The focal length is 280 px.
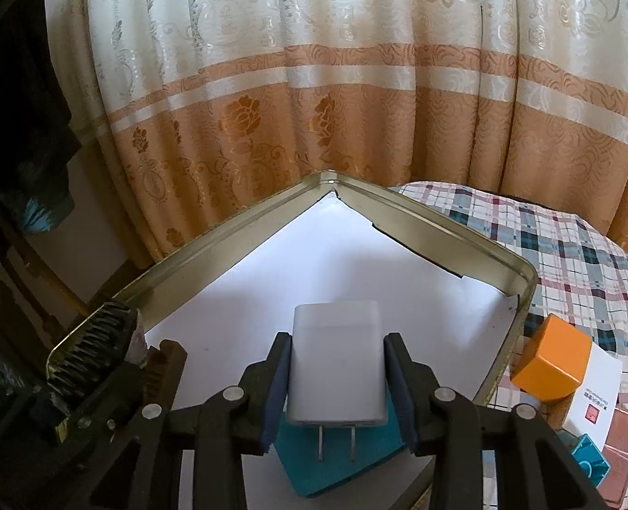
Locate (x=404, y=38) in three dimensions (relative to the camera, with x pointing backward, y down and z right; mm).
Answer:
(-256, -271, 103)

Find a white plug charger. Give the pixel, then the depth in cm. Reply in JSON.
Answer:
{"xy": [338, 364], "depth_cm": 10.2}

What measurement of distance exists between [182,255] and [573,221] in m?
0.400

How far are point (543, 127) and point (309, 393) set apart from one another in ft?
1.230

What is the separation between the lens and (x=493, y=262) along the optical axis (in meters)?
0.167

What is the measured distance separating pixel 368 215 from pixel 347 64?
297mm

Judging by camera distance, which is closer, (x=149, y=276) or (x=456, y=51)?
(x=149, y=276)

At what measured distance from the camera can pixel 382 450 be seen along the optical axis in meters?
0.092

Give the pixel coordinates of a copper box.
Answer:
(621, 437)

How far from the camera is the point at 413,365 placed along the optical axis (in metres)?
0.088

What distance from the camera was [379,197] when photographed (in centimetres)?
22.7

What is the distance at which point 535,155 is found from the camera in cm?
25.6

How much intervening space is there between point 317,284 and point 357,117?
0.333 meters

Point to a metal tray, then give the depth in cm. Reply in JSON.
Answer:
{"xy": [224, 250], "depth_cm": 20.9}

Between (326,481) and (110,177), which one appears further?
(110,177)

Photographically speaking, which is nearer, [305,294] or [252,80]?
[305,294]

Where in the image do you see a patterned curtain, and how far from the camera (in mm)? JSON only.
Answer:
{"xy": [379, 113], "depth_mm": 367}

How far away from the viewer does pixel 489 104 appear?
26.3 centimetres

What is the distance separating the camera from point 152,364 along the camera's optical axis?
14.7 centimetres

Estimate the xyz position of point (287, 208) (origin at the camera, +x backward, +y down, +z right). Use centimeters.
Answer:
(-23.6, -4.0, -2.3)

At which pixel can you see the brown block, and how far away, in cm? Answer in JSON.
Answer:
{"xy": [164, 364], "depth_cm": 14.7}

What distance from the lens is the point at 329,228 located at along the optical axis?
24.0cm

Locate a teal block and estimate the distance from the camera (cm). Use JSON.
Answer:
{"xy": [333, 465], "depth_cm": 9.0}
